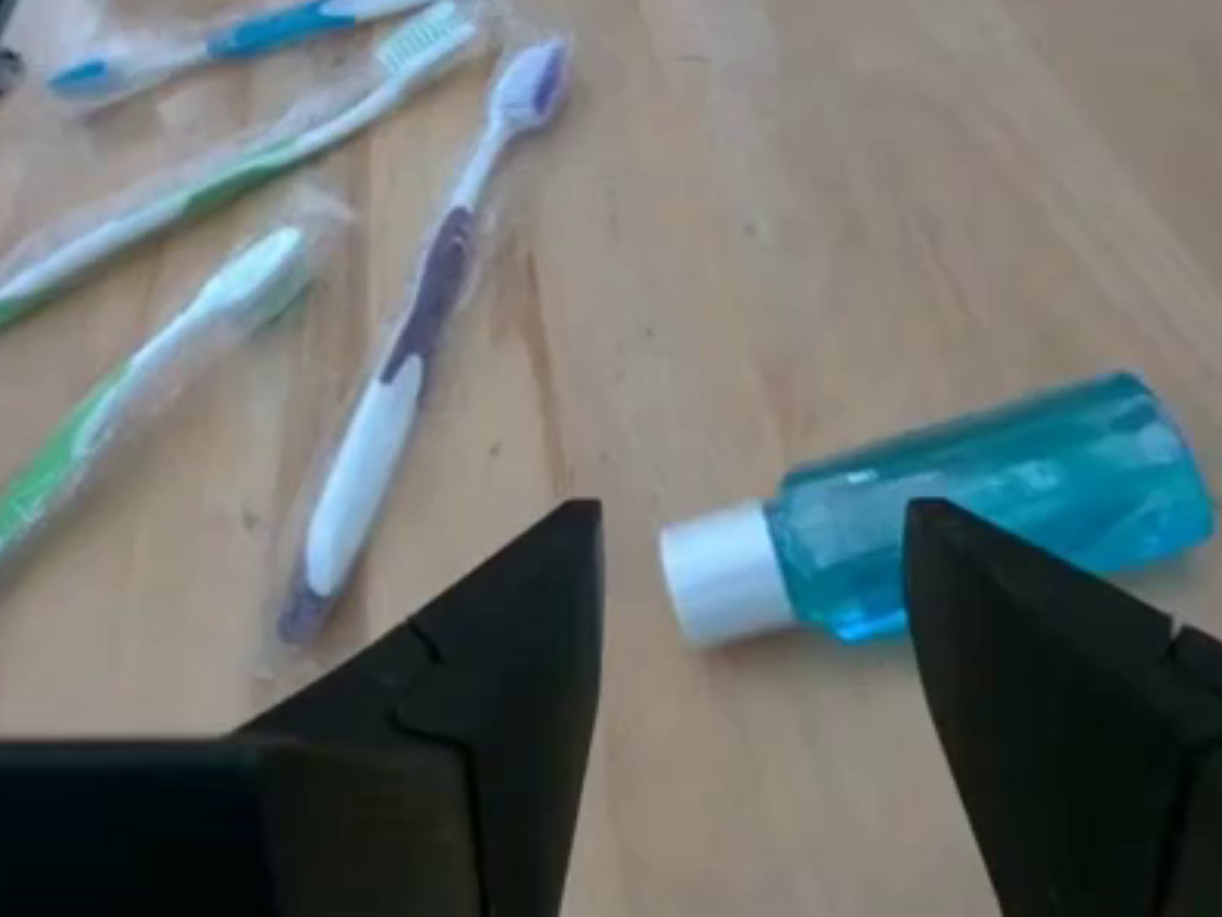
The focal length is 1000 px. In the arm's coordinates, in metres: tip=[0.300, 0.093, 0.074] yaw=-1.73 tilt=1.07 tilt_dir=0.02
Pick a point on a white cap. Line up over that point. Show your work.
White cap: pixel (717, 548)
Spot straight below the gripper: (867, 757)
Gap right in the image ≈ -0.019 m
Gap up in the image ≈ 0.031 m
Image right, in the arm's axes = (cos(yaw), sin(yaw)) = (cos(-1.73), sin(-1.73)) = (-0.159, -0.987)
Image up, in the arm's axes = (-sin(yaw), cos(yaw)) = (0.987, -0.159)
Move = gap right × image right + gap up × image up = -0.019 × (-0.159, -0.987) + 0.031 × (0.987, -0.159) = (0.034, 0.014) m
Target = tip + move = (0.300, 0.093) + (0.034, 0.014) = (0.334, 0.107) m
Distance to move = √(0.034² + 0.014²) = 0.037 m
Lined up already (within 0.02 m)? 0.037 ≥ 0.02, so no
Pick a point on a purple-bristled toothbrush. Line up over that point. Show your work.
Purple-bristled toothbrush: pixel (523, 97)
Spot straight below the gripper: (867, 757)
Gap right in the image ≈ -0.071 m
Gap up in the image ≈ 0.186 m
Image right, in the arm's axes = (cos(yaw), sin(yaw)) = (cos(-1.73), sin(-1.73)) = (-0.159, -0.987)
Image up, in the arm's axes = (-sin(yaw), cos(yaw)) = (0.987, -0.159)
Move = gap right × image right + gap up × image up = -0.071 × (-0.159, -0.987) + 0.186 × (0.987, -0.159) = (0.195, 0.041) m
Target = tip + move = (0.300, 0.093) + (0.195, 0.041) = (0.495, 0.134) m
Distance to move = √(0.195² + 0.041²) = 0.199 m
Lined up already (within 0.02 m)? 0.199 ≥ 0.02, so no
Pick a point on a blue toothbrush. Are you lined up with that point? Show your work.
Blue toothbrush: pixel (106, 78)
Spot straight below the gripper: (867, 757)
Gap right in the image ≈ -0.246 m
Gap up in the image ≈ 0.263 m
Image right, in the arm's axes = (cos(yaw), sin(yaw)) = (cos(-1.73), sin(-1.73)) = (-0.159, -0.987)
Image up, in the arm's axes = (-sin(yaw), cos(yaw)) = (0.987, -0.159)
Move = gap right × image right + gap up × image up = -0.246 × (-0.159, -0.987) + 0.263 × (0.987, -0.159) = (0.299, 0.201) m
Target = tip + move = (0.300, 0.093) + (0.299, 0.201) = (0.599, 0.294) m
Distance to move = √(0.299² + 0.201²) = 0.360 m
Lined up (within 0.02 m)? 0.360 ≥ 0.02, so no
